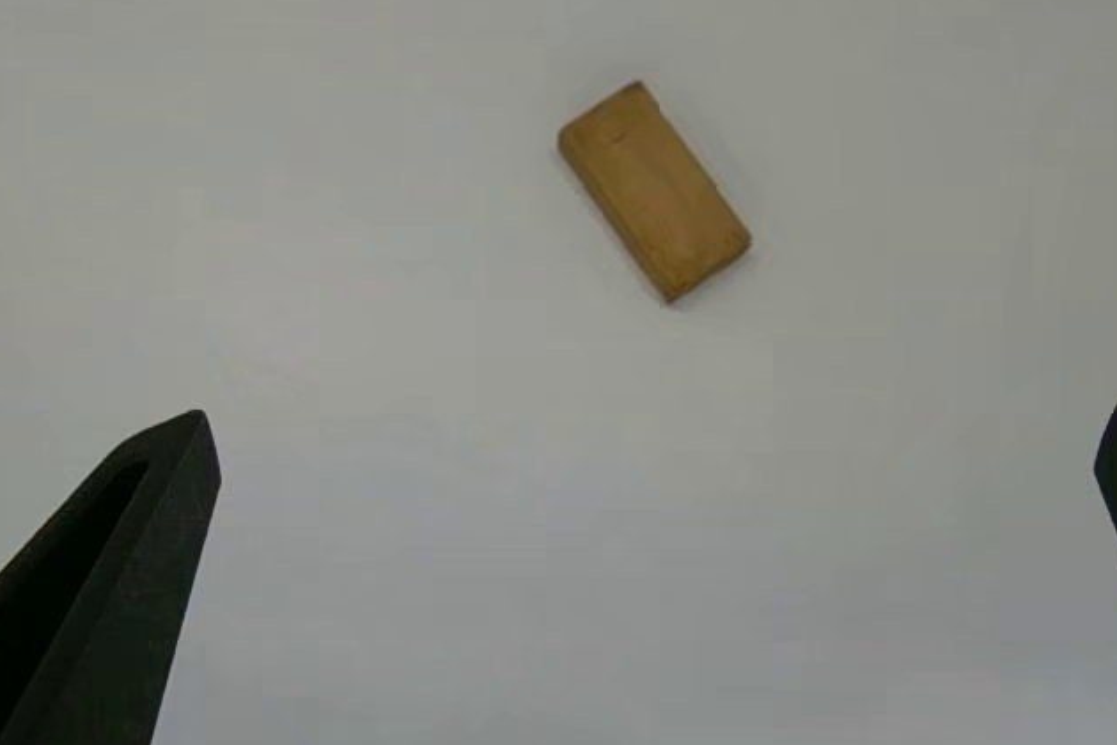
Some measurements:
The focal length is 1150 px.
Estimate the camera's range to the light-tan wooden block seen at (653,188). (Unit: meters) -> roughly 0.354 meters
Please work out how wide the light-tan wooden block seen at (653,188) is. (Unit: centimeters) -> roughly 3.3 centimeters
